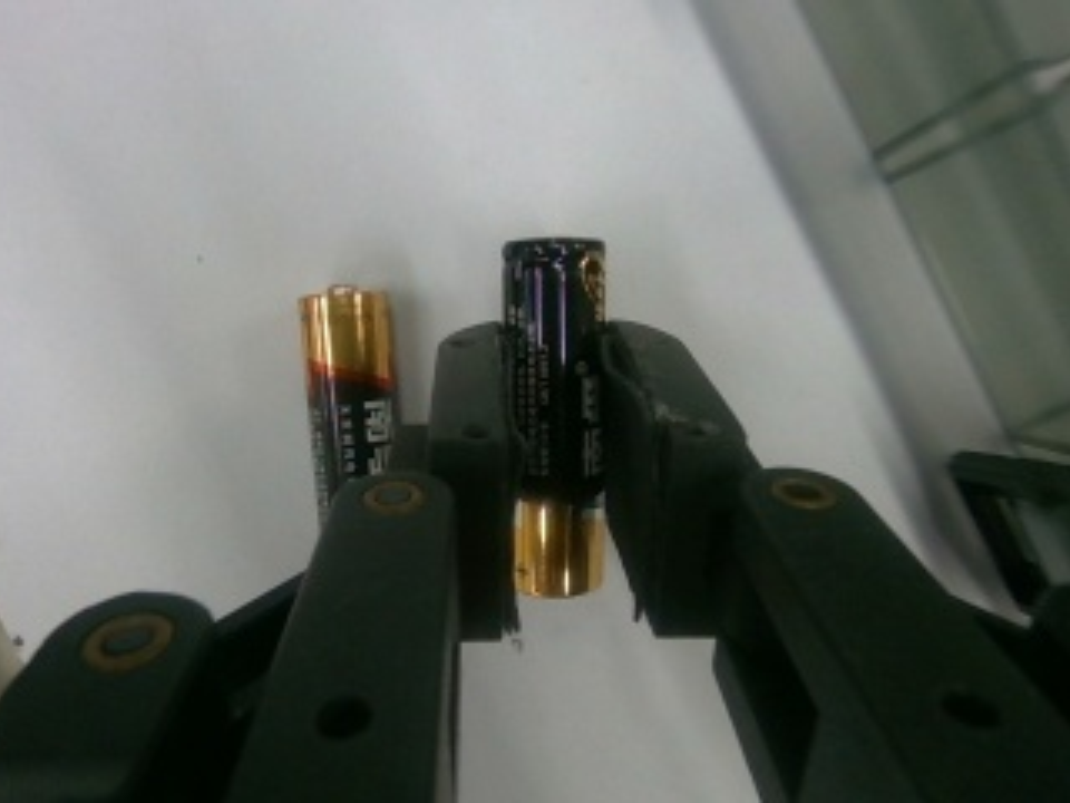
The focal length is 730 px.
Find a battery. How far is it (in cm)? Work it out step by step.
Location: (346, 322)
Edges: (310, 406), (397, 398)
Span in the image = √((397 − 310)² + (406 − 398)²) = 87 px
Physical span ≈ 1.4 cm
Distance = focal length × physical span ÷ span in the image = 730 × 1.4 ÷ 87 = 11.7 cm
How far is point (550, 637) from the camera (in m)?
0.13
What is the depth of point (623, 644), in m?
0.12
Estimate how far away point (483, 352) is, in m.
0.09
